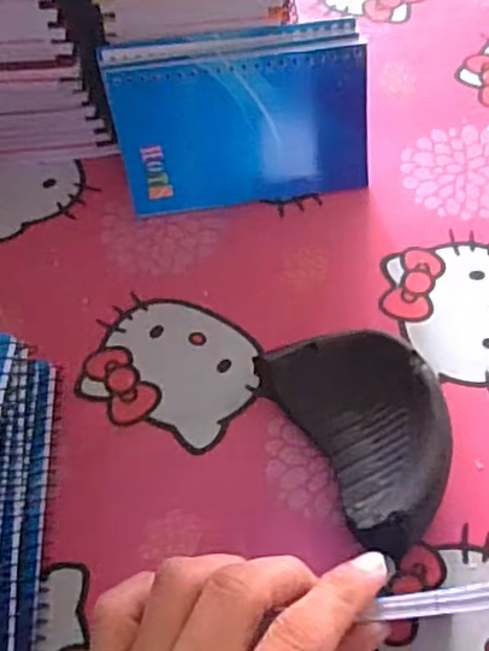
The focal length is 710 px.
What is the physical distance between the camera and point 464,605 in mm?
235

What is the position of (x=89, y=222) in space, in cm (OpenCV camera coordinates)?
(-8.7, -5.9, 40.4)

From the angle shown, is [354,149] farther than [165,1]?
Yes

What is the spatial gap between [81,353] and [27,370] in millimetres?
35

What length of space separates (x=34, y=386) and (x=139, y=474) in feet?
0.211

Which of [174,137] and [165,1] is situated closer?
[165,1]

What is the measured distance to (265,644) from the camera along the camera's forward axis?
21.2 cm

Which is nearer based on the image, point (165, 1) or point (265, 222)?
point (165, 1)

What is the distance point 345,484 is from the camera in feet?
1.042

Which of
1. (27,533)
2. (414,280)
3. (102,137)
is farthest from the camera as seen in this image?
(102,137)

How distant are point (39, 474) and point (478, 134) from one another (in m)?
0.301

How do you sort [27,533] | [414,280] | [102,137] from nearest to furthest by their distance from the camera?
[27,533] → [414,280] → [102,137]

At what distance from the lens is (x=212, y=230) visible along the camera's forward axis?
1.298 ft

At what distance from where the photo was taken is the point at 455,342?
1.161ft

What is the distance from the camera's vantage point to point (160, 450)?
0.347m

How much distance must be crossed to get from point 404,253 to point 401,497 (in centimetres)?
13.3

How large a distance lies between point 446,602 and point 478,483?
0.335 feet

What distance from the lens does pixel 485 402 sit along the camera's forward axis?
0.342 m

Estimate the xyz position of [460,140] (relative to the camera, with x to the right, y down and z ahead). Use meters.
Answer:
(0.126, -0.108, 0.403)

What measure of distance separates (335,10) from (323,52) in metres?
0.127

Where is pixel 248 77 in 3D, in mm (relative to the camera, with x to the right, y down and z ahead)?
(2, -126, 355)

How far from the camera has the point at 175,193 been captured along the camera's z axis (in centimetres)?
39.3

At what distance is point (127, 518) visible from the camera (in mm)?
336
